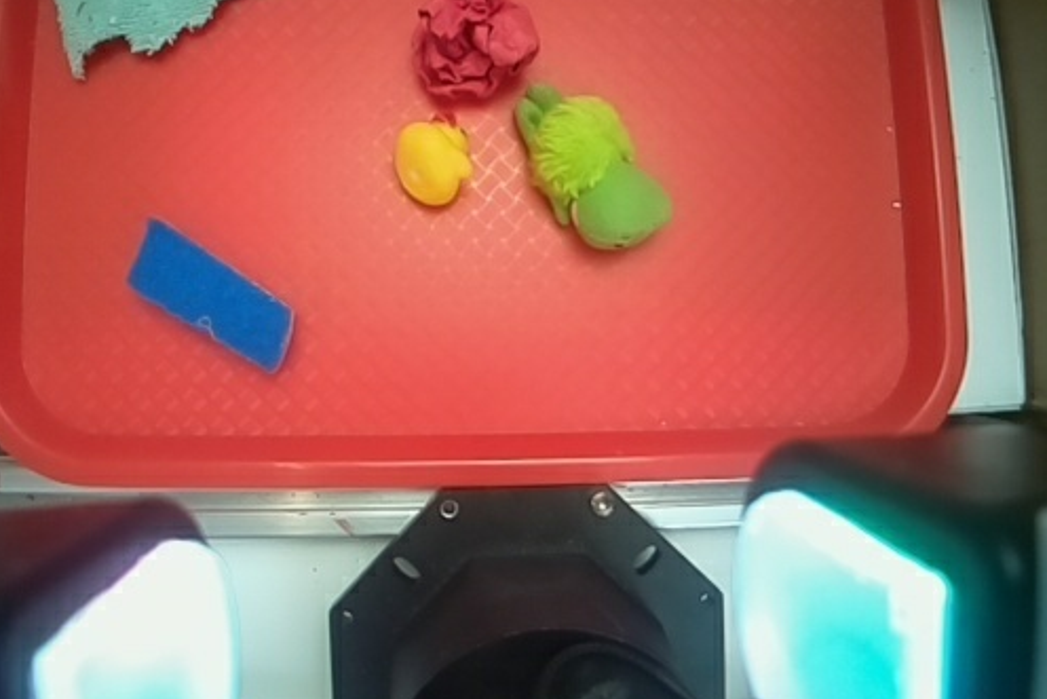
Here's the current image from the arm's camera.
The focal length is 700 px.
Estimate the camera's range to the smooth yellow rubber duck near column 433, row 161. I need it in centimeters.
Maybe 26.8 cm.
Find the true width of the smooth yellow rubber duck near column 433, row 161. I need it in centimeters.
Something like 3.0 cm.
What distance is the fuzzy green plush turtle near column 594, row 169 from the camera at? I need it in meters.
It's roughly 0.262 m from the lens.
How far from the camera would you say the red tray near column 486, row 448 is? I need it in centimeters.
27.6 cm, roughly.
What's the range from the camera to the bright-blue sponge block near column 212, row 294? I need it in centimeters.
Close to 26.5 cm.
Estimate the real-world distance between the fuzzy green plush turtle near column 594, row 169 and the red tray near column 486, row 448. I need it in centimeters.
Just about 11.6 cm.
